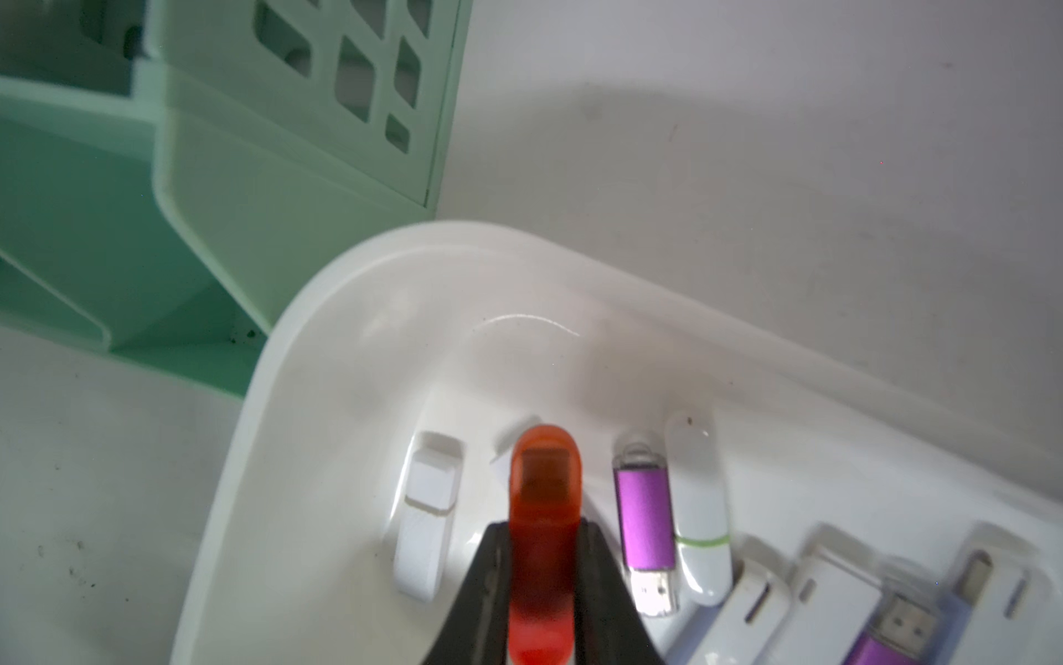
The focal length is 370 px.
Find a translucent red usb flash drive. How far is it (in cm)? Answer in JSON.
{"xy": [537, 576], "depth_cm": 8.2}
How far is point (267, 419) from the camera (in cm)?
8.6
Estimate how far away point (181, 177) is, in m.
0.063
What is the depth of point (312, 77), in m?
0.085
